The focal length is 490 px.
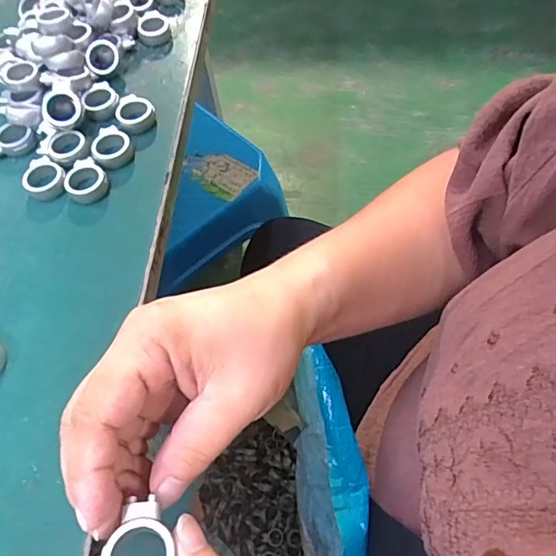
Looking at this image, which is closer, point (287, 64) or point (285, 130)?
point (285, 130)

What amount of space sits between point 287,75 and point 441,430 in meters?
1.376

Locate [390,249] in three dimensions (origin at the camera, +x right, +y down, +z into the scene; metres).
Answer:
(0.062, -0.016, 0.270)

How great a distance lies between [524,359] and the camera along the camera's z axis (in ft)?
0.642

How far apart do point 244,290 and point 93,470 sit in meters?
0.089

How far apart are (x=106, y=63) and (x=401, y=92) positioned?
1.158 m

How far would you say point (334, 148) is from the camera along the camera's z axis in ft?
4.208

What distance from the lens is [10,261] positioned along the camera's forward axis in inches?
11.67

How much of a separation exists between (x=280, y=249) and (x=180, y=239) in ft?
0.417

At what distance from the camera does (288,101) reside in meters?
1.389

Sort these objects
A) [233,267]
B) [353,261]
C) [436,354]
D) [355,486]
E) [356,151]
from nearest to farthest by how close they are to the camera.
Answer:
1. [353,261]
2. [436,354]
3. [355,486]
4. [233,267]
5. [356,151]

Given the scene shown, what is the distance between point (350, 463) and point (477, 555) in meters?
0.140

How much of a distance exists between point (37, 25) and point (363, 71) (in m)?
1.233

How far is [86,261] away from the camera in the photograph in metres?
0.293

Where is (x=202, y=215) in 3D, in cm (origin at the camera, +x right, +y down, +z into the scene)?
(-9.6, -7.9, 62.1)

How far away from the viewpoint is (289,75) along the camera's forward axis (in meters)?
1.435

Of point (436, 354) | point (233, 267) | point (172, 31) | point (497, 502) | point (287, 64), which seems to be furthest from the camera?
point (287, 64)

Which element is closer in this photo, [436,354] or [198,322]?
[198,322]

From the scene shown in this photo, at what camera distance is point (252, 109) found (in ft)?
4.433

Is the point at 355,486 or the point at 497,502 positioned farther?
the point at 355,486

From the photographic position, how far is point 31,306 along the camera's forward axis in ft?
0.915

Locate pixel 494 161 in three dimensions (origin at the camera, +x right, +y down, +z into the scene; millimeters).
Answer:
(114, -62, 260)

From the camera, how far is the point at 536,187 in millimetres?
236
